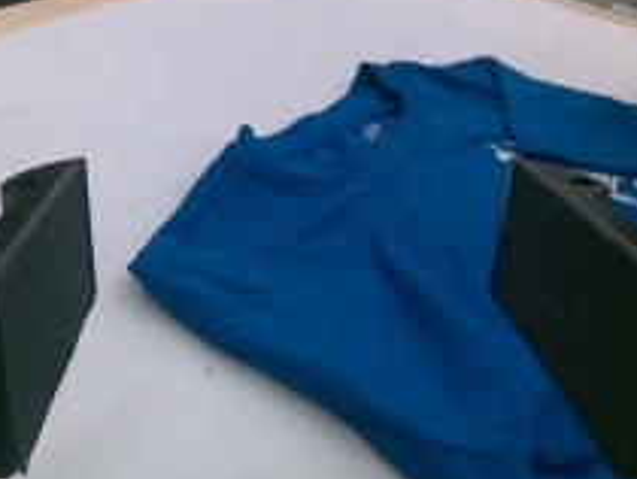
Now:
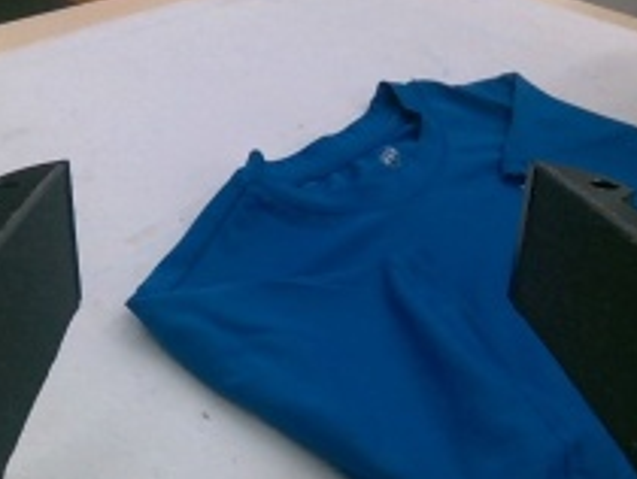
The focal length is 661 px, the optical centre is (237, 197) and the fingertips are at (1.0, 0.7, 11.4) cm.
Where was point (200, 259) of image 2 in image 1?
[196, 226]
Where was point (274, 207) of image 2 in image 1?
[265, 178]
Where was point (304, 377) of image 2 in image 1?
[302, 331]
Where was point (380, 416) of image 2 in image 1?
[376, 364]
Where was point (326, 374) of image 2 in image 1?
[322, 328]
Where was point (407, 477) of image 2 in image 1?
[404, 417]
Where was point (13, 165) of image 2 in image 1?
[6, 143]
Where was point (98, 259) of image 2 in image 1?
[96, 229]
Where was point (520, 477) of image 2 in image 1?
[510, 412]
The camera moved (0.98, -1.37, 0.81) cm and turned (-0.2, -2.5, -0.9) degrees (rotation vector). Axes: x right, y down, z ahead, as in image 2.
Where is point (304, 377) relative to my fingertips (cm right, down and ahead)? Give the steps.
In image 1: (302, 331)
Lens distortion: small
Corrected for the turn = (302, 331) rotated by (0.2, 2.5, 0.9) degrees = (329, 331)
Shift in y = 331 - 377 = -46 px
Pixels from centre = 331 - 197 = 134 px
Depth = (focal length * move down - pixels from centre * move ahead) / shift = (661 * (-1.37) - 134 * 0.81) / (-46) = (-905.57 - 108.54) / (-46) = -1014.11 / (-46) = 22.0 cm
Right of the camera = (x - centre x) * depth / focal length = (304 - 237) * 22.0 / 661 = 2.2 cm
Down from the camera = (y - centre y) * depth / focal length = (377 - 197) * 22.0 / 661 = 6.0 cm
Offset = (right, down, depth) - fingertips = (2.2, 6.0, 22.0) - (1.0, 0.7, 11.4) = (1.2, 5.3, 10.6) cm
Is that point where the fingertips would close? no
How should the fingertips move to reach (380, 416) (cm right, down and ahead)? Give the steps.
In image 1: (376, 364)
Lens distortion: small
Corrected for the turn = (376, 364) rotated by (0.2, 2.5, 0.9) degrees = (404, 366)
Shift in y = 366 - 416 = -50 px
Pixels from centre = 366 - 197 = 169 px
Depth = (focal length * move down - pixels from centre * move ahead) / shift = (661 * (-1.37) - 169 * 0.81) / (-50) = (-905.57 - 136.89) / (-50) = -1042.46 / (-50) = 20.8 cm
Right of the camera = (x - centre x) * depth / focal length = (380 - 237) * 20.8 / 661 = 4.5 cm
Down from the camera = (y - centre y) * depth / focal length = (416 - 197) * 20.8 / 661 = 6.9 cm
Offset = (right, down, depth) - fingertips = (4.5, 6.9, 20.8) - (1.0, 0.7, 11.4) = (3.5, 6.2, 9.4) cm
Is that point where the fingertips would close? no
